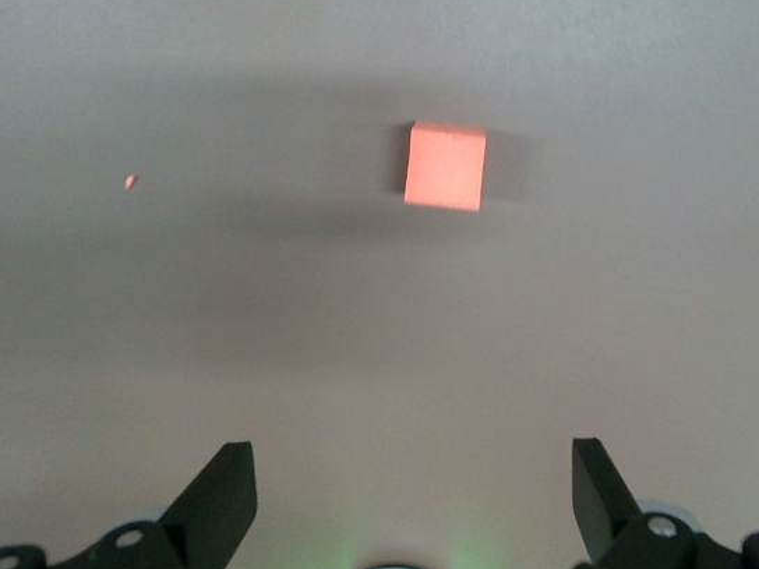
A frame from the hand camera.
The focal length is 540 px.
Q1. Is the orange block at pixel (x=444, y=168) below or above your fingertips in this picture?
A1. above

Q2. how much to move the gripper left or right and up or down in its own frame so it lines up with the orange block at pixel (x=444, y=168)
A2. 0.4 in to the right, 3.7 in up

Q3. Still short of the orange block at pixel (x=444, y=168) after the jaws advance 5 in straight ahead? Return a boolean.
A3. true

